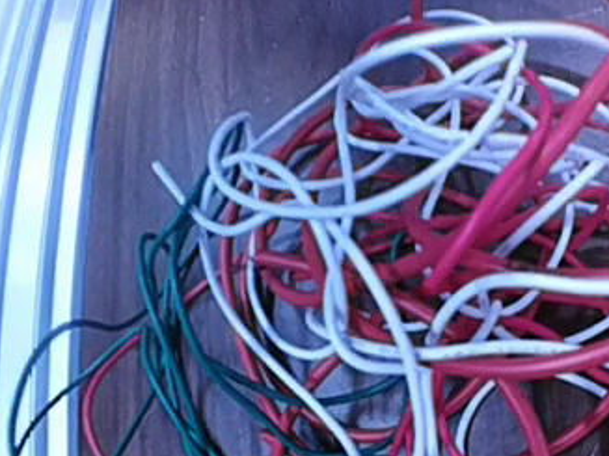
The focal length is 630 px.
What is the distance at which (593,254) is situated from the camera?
128 millimetres

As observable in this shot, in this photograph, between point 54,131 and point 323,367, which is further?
point 54,131

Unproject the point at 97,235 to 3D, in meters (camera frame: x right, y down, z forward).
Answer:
(-0.068, 0.001, 0.201)

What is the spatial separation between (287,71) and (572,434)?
12.9cm

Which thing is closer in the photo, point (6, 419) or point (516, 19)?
point (516, 19)

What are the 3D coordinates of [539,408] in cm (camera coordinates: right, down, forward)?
(5.0, 3.8, 12.4)

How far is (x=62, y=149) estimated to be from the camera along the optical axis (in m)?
0.226

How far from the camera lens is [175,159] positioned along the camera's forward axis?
0.196 metres

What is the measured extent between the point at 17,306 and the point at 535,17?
0.191m

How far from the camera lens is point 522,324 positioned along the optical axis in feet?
0.388

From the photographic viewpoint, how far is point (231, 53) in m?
0.201

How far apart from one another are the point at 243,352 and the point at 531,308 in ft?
0.218

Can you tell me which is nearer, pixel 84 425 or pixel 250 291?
pixel 250 291

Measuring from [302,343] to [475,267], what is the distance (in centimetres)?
6.7

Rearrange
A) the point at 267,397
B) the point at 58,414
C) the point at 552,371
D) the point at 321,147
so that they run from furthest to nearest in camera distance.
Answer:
the point at 58,414
the point at 321,147
the point at 267,397
the point at 552,371

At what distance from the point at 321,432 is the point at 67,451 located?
0.294ft

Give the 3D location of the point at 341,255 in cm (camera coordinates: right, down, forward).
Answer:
(0.6, 0.4, 10.1)

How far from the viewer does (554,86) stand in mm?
143

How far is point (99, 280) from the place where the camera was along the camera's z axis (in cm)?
19.4

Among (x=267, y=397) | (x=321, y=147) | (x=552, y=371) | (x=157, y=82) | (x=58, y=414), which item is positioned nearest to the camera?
(x=552, y=371)

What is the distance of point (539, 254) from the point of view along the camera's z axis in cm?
12.6

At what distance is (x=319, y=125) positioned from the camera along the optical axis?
0.523ft

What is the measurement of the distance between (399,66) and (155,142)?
0.279 ft
